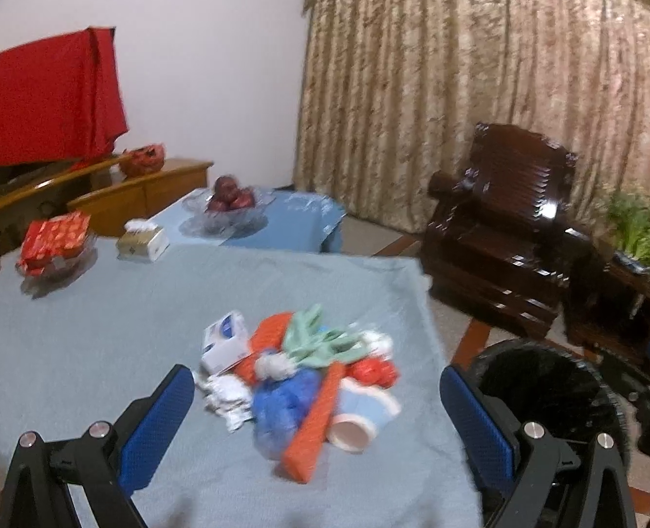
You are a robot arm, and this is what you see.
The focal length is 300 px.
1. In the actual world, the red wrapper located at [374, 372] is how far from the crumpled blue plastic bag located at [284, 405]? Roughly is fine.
around 12 cm
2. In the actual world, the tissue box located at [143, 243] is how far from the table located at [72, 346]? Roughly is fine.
around 31 cm
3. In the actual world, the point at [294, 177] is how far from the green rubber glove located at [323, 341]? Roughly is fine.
around 262 cm
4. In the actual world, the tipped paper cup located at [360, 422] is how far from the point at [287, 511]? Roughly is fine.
around 12 cm
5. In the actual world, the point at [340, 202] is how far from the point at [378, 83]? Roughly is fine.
around 109 cm
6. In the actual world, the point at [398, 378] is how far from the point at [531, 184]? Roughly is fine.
around 173 cm
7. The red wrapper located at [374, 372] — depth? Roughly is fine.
around 34 cm
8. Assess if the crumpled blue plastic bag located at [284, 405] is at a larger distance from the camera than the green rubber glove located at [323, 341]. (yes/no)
no
